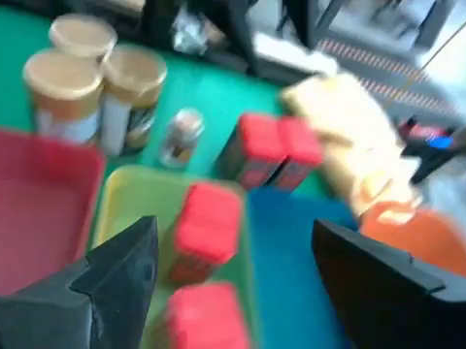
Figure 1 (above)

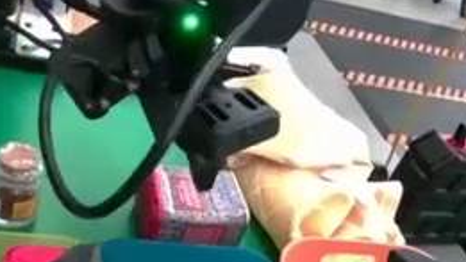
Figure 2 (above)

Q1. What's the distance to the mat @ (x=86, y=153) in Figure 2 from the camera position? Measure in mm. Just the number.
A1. 553

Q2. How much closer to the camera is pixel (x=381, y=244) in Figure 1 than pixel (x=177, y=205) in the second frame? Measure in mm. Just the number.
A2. 357

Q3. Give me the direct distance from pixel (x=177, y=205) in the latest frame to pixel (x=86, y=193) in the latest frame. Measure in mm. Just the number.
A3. 111

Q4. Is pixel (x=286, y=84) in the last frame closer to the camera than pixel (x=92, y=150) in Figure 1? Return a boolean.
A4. false

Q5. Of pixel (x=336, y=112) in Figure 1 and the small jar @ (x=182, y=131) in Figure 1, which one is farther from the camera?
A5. pixel (x=336, y=112) in Figure 1

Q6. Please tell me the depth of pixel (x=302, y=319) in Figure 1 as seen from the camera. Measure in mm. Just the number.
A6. 322

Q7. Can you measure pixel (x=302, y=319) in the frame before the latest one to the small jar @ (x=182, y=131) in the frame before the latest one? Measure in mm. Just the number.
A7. 232

